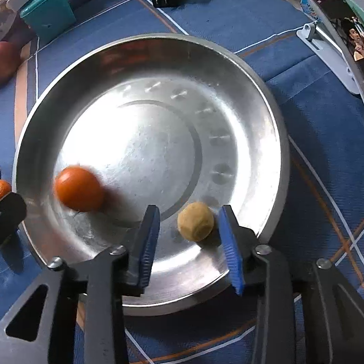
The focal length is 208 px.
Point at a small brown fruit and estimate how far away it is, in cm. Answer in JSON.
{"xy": [195, 221], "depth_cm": 13.1}
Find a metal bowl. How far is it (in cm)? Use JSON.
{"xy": [260, 114], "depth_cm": 14.7}
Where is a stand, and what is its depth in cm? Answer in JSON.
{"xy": [332, 63], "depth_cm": 18.5}
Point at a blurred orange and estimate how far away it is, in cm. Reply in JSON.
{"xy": [78, 188], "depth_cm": 13.9}
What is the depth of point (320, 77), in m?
0.183
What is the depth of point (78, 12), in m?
0.279
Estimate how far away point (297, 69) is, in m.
0.188
